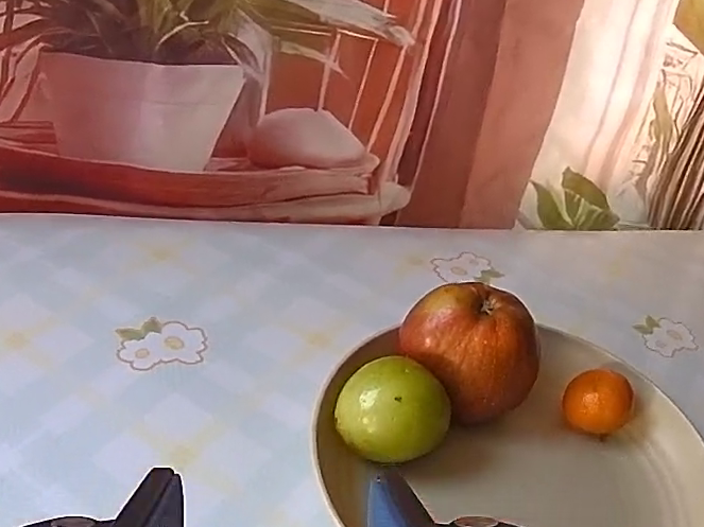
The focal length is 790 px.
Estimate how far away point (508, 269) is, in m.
0.492
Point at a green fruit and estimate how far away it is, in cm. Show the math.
Pixel: (395, 408)
Edges: (353, 450), (431, 373)
Span in pixels = √((431 - 353)² + (450 - 373)²) = 110 px
Real span ≈ 4.6 cm
Depth = focal length × real span / span in pixels = 790 × 4.6 / 110 = 33.0 cm
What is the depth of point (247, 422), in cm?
35.6
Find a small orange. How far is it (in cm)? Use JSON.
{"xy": [596, 399], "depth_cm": 35.4}
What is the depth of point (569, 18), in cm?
55.8
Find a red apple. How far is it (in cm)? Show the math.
Pixel: (473, 336)
Edges: (432, 290), (521, 403)
Span in pixels = √((521 - 432)² + (403 - 290)²) = 144 px
Real span ≈ 6.7 cm
Depth = focal length × real span / span in pixels = 790 × 6.7 / 144 = 36.8 cm
